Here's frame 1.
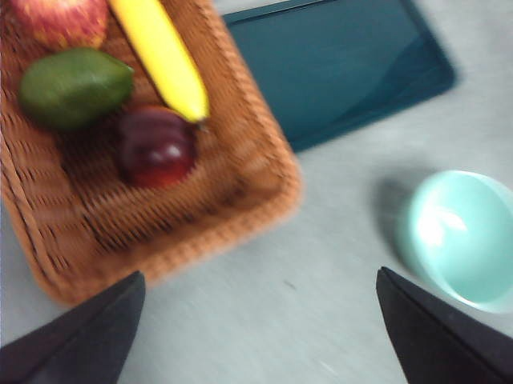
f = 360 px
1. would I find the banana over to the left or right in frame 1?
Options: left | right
left
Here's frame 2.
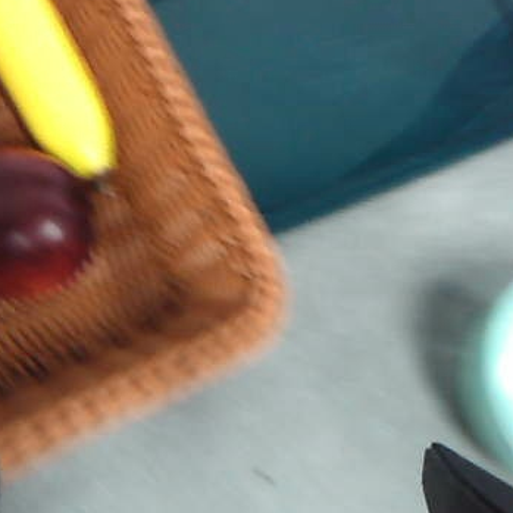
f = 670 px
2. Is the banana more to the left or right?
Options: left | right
left
